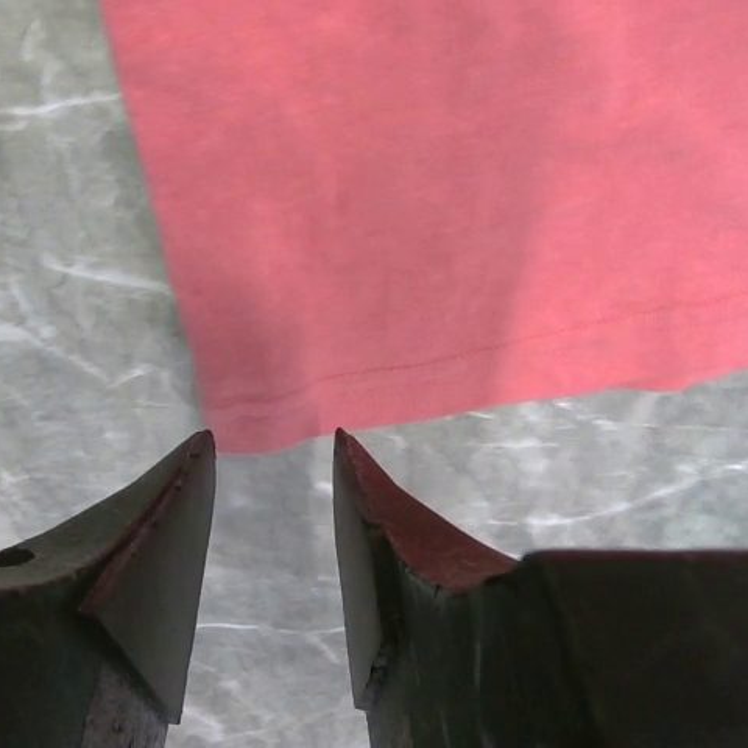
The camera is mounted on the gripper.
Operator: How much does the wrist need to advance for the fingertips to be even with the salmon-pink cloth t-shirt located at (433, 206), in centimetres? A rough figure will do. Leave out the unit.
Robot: 4
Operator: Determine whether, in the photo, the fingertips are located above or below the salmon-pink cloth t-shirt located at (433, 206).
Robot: below
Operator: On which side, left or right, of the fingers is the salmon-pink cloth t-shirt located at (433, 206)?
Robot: right
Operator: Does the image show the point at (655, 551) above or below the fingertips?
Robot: below
